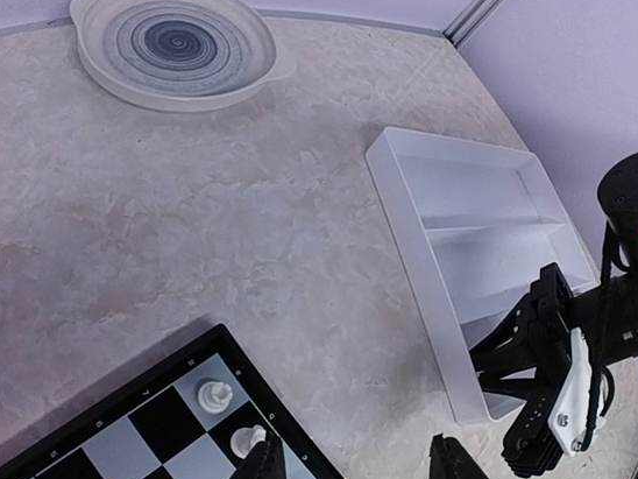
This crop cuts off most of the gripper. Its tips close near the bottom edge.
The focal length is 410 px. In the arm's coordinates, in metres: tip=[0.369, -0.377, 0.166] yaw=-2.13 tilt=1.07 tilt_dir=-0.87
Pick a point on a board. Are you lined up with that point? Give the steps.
Board: pixel (136, 465)
Where the gripper would land if lowered straight down: (225, 461)
Offset right in the image: about -0.052 m
Offset up in the image: about -0.010 m
Image right, in the arm's axes = (cos(yaw), sin(yaw)) = (cos(-2.13), sin(-2.13)) = (-0.531, -0.848)
Image up, in the arm's axes = (-sin(yaw), cos(yaw)) = (0.848, -0.531)
Move = offset right * image right + offset up * image up = -0.052 * (-0.531, -0.848) + (-0.010) * (0.848, -0.531) = (0.019, 0.049) m
Goal = tip + move = (0.369, -0.377) + (0.019, 0.049) = (0.388, -0.328) m
Length of the move = sqrt(0.019^2 + 0.049^2) = 0.053 m
Lined up (within 0.02 m)? 0.053 >= 0.02, so no
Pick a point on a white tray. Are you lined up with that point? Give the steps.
White tray: pixel (479, 217)
Where the gripper would land if lowered straight down: (225, 461)
Offset right in the image: about 0.239 m
Offset up in the image: about 0.245 m
Image right, in the arm's axes = (cos(yaw), sin(yaw)) = (cos(-2.13), sin(-2.13)) = (-0.531, -0.848)
Image up, in the arm's axes = (-sin(yaw), cos(yaw)) = (0.848, -0.531)
Move = offset right * image right + offset up * image up = 0.239 * (-0.531, -0.848) + 0.245 * (0.848, -0.531) = (0.081, -0.333) m
Goal = tip + move = (0.369, -0.377) + (0.081, -0.333) = (0.450, -0.710) m
Length of the move = sqrt(0.081^2 + (-0.333)^2) = 0.343 m
Lined up (within 0.02 m)? 0.343 >= 0.02, so no
